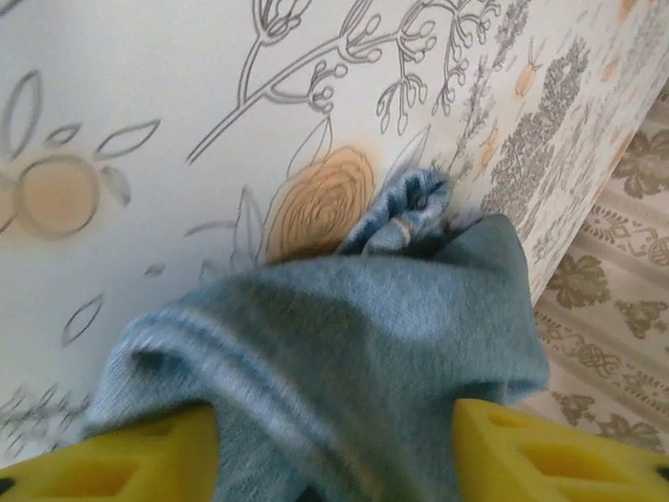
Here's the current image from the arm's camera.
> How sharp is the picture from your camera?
Somewhat soft and blurry, especially up close.
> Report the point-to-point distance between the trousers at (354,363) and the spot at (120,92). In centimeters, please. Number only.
7.0
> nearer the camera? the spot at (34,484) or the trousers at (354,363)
spot at (34,484)
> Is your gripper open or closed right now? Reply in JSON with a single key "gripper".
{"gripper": "open"}
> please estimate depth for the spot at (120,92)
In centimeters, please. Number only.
6.4
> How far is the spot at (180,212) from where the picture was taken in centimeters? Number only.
8.3
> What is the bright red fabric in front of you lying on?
The fabric is blue, on a floral-patterned surface.
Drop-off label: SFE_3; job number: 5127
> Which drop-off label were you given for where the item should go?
The drop-off label is SFE_3.
